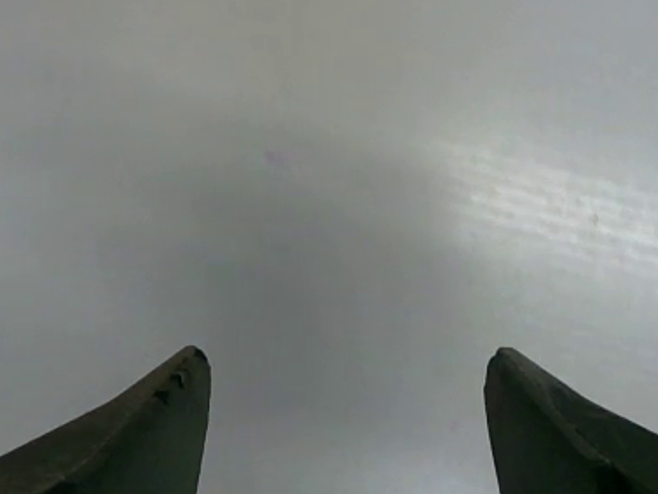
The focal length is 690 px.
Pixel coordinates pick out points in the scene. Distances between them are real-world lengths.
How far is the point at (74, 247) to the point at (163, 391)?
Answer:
191mm.
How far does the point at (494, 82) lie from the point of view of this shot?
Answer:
262mm.
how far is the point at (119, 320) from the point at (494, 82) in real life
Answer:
178mm.
